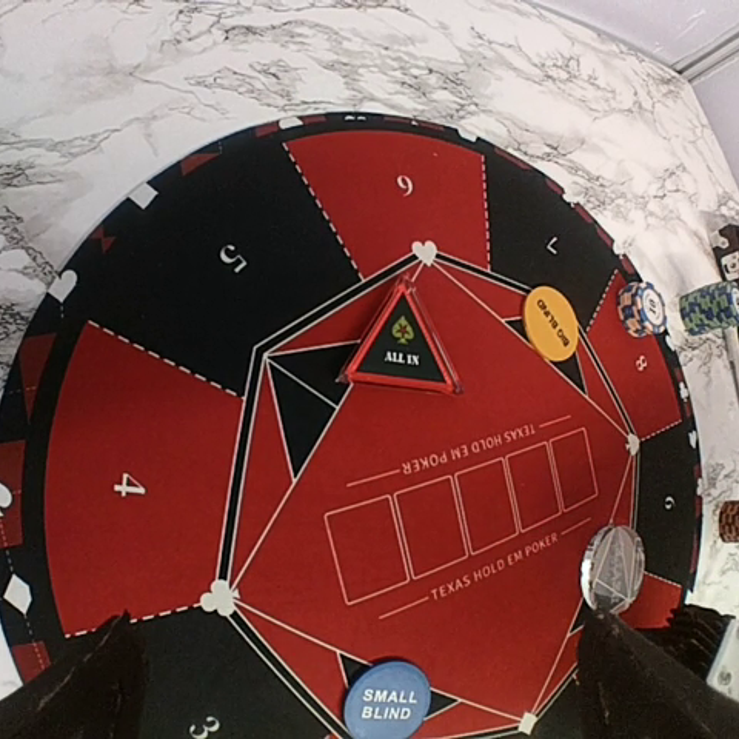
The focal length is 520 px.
From the round blue disc @ (387,701), which vertical direction in the image leads to the small red-edged triangular marker @ (401,353)? Say up or down.
up
To narrow the gripper's gap from the round blue disc @ (387,701), is a move to the left or to the right needed?
right
The small red-edged triangular marker @ (401,353) left or right of gripper?
right
Does 10 centimetres of forward motion overshoot the small red-edged triangular marker @ (401,353), in terms of where the gripper's fingertips end up? (yes/no)
no
